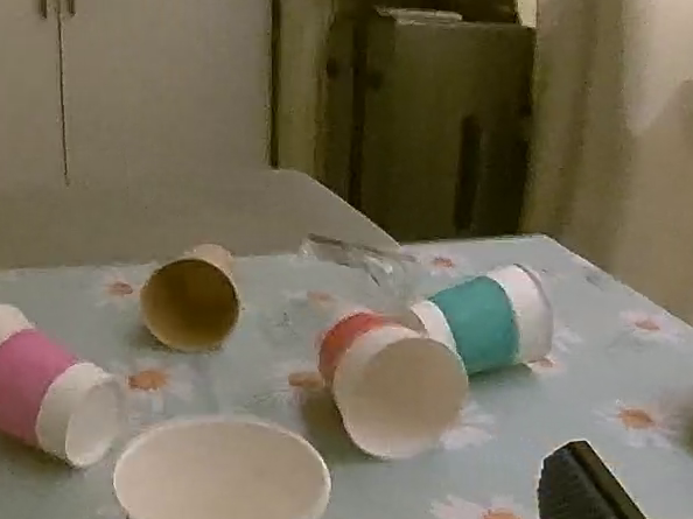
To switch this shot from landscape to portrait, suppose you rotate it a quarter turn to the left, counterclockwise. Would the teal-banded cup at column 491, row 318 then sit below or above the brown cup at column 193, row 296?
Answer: Above.
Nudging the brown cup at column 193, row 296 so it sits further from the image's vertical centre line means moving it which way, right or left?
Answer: Left.
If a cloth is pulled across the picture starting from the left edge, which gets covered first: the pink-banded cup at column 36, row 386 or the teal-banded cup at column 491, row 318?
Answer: The pink-banded cup.
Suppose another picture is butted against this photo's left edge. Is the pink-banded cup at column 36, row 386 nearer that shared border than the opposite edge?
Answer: Yes.
